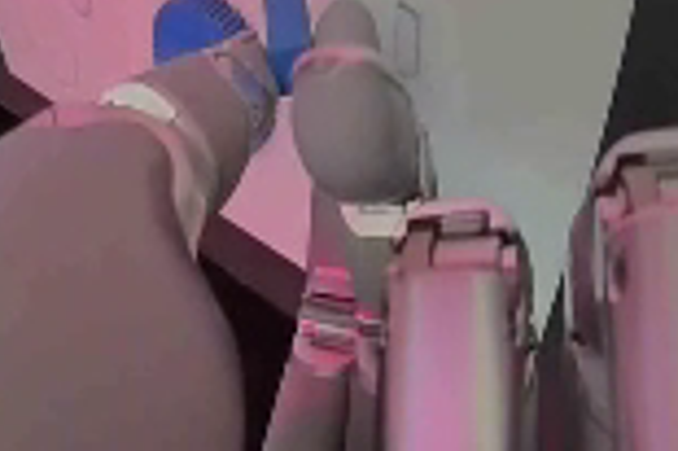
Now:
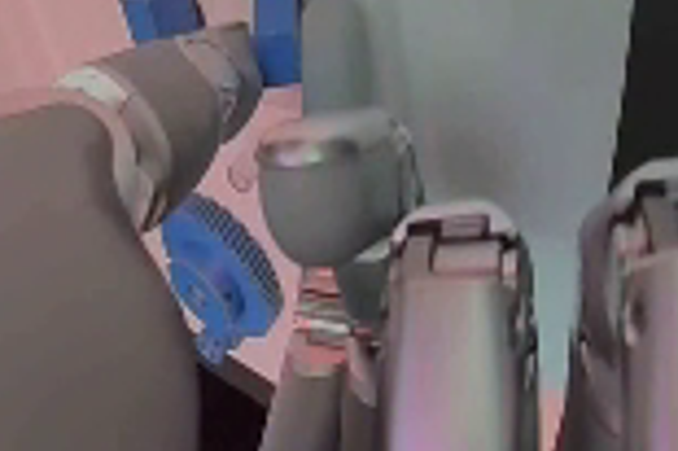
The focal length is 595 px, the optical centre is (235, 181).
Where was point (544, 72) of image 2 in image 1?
out of view
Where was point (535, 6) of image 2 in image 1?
out of view
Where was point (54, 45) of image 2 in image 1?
out of view
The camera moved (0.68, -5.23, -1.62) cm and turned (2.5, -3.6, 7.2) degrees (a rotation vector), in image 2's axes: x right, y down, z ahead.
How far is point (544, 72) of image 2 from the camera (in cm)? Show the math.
Same point in image 1: out of view, so can't triangulate
Depth ≈ 11.2 cm
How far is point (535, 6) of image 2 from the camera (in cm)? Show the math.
Same point in image 1: out of view, so can't triangulate
Depth ≈ 10.6 cm
